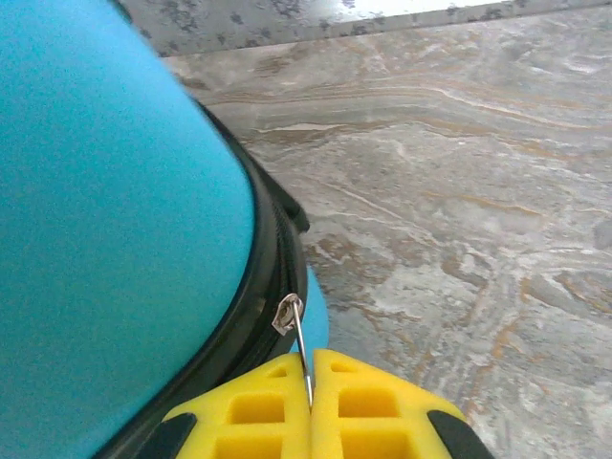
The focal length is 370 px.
Q1. How far back from the lens is pixel [414, 422]?
A1. 6.1 cm

Q2. How far do you reckon pixel [203, 378] is from pixel [414, 422]?
A2. 5.6 cm

Q3. checking depth order, pixel [473, 48] or pixel [399, 390] nearer the camera?
A3. Pixel [399, 390]

Q4. Which one is less deep in the scene, pixel [233, 290] or pixel [377, 94]?
A4. Pixel [233, 290]

Q5. Check: pixel [203, 378] nearer than 20 cm to camera?
A5. Yes

Q6. Compute the depth of pixel [352, 349] in camera coordinates.
A6. 20.0 cm

